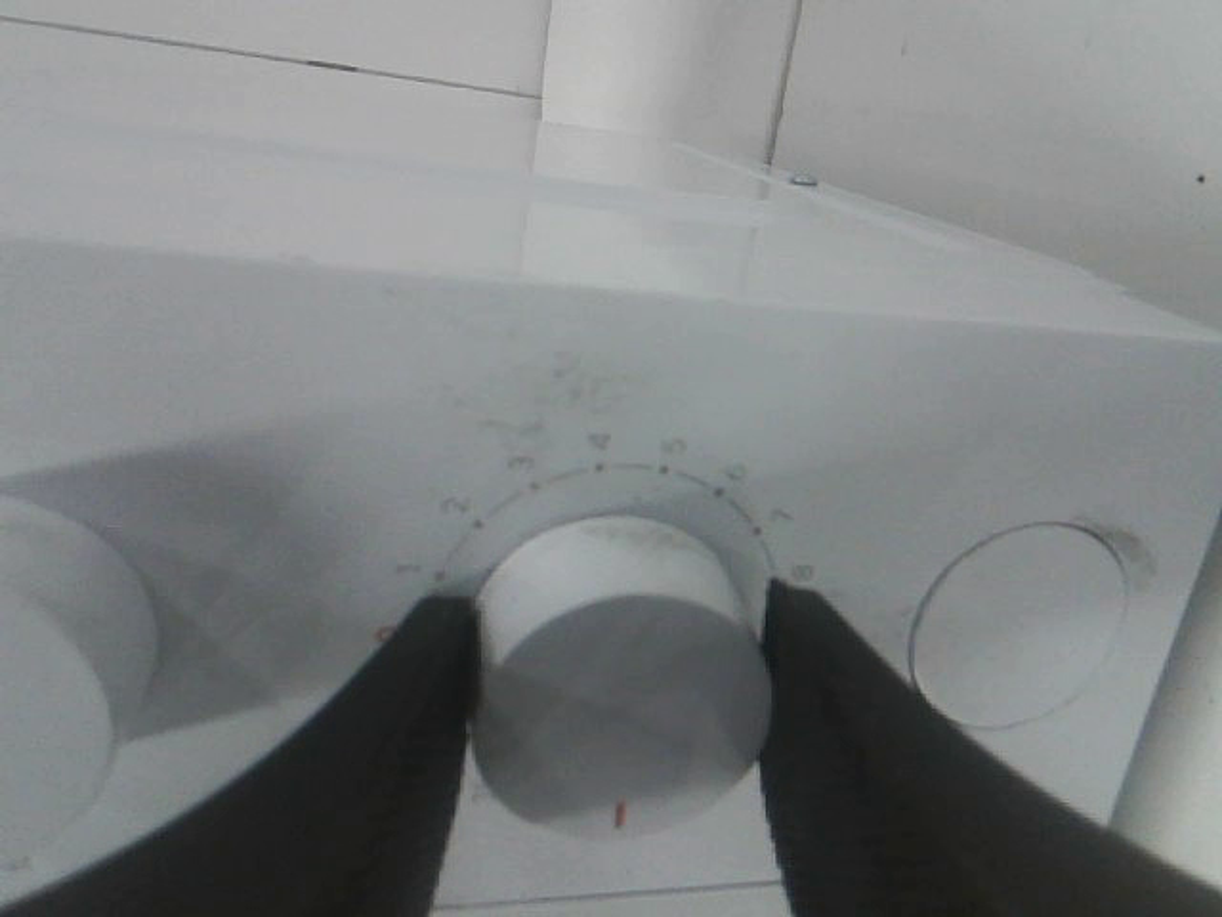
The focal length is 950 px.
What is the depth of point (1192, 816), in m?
0.164
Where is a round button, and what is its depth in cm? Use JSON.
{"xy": [625, 696], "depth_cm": 10.8}
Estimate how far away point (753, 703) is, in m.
0.111
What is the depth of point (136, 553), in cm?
11.1
